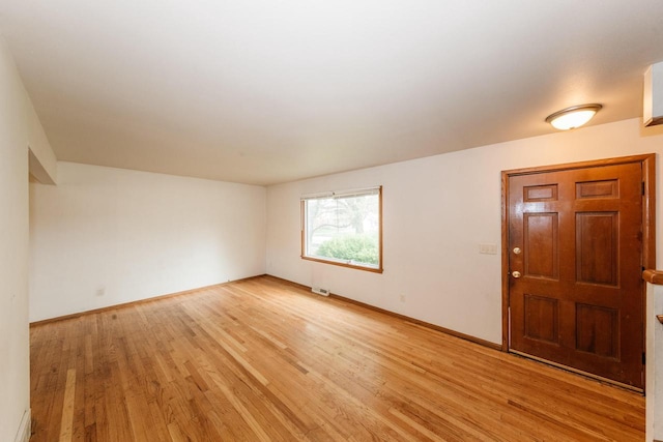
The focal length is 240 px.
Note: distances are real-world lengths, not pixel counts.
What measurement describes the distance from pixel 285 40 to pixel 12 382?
2.41 m

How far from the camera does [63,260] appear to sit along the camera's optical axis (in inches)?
139

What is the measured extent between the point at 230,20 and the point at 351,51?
0.58 m

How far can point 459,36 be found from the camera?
3.73 feet

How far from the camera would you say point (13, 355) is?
138 centimetres

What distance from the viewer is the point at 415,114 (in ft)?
6.55

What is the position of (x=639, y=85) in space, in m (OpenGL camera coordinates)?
(2.03, 0.89, -1.57)

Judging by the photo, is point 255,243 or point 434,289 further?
point 255,243

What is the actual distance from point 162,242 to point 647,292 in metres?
5.83

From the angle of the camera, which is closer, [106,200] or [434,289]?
[434,289]

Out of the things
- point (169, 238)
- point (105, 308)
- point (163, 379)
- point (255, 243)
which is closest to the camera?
point (163, 379)

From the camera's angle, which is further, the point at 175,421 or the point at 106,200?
the point at 106,200

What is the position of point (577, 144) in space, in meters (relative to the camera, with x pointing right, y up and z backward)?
(2.39, 0.75, -2.32)

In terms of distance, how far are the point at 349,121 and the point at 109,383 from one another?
10.5 feet

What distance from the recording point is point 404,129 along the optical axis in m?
2.34

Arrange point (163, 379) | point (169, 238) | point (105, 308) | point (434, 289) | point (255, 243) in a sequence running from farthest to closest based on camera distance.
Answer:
point (255, 243)
point (169, 238)
point (105, 308)
point (434, 289)
point (163, 379)

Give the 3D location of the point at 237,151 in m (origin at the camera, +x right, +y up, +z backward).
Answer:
(-1.19, 0.88, -3.01)

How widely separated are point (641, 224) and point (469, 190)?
1.37 metres

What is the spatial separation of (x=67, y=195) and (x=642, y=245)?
6790 millimetres

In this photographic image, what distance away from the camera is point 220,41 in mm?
1169

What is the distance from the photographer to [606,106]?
6.03 ft

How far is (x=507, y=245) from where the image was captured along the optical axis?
2.68m

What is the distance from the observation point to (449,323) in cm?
308
